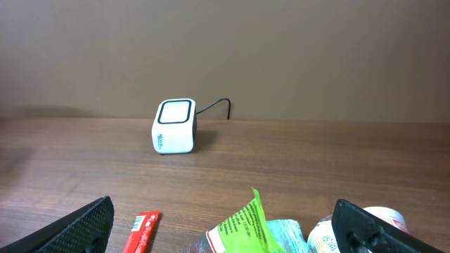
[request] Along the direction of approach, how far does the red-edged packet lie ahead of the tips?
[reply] Something like 6.6 inches.
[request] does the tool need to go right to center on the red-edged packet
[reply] no
